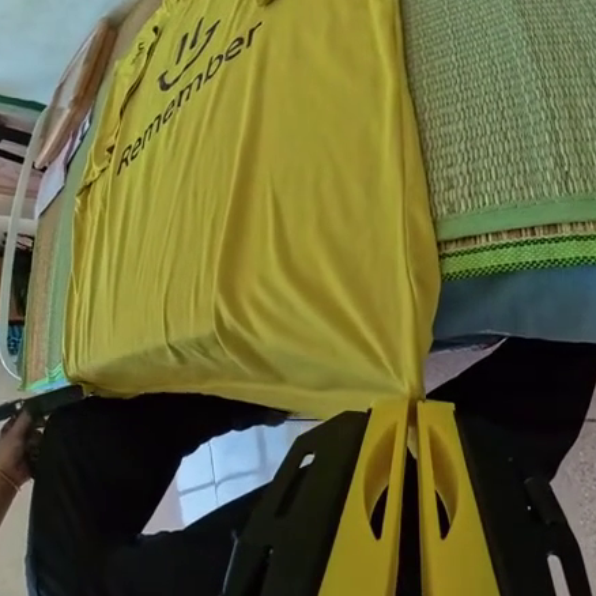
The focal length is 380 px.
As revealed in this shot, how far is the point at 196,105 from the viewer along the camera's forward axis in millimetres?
472

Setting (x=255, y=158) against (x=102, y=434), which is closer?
(x=255, y=158)

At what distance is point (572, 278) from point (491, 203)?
5.8 cm

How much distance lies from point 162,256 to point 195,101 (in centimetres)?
21.1

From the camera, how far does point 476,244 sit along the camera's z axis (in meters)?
0.192

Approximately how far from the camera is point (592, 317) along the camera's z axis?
18.0 cm

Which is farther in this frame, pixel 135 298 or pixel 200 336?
pixel 135 298

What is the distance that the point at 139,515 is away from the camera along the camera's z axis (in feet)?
1.846

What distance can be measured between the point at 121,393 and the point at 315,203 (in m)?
0.505

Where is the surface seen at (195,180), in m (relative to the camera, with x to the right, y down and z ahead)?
(-0.113, -0.128, 0.417)

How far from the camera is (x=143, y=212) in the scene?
51.2 centimetres

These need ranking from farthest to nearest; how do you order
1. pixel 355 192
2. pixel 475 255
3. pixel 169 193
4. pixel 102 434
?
pixel 102 434 → pixel 169 193 → pixel 355 192 → pixel 475 255

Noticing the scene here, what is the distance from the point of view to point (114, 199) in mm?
613

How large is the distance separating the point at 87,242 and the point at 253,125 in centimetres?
47.3

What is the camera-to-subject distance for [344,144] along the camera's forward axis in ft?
0.899

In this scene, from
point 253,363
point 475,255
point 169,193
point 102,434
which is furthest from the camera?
point 102,434

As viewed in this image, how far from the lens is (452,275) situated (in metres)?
0.199

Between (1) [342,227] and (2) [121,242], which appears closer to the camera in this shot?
(1) [342,227]

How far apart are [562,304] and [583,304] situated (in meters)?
0.012

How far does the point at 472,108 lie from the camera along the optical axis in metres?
0.212

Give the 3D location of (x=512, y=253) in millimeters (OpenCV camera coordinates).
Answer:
(106, -28, 176)

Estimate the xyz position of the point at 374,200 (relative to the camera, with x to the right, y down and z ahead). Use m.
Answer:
(0.046, -0.063, 0.241)

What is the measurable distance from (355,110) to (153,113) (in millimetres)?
442
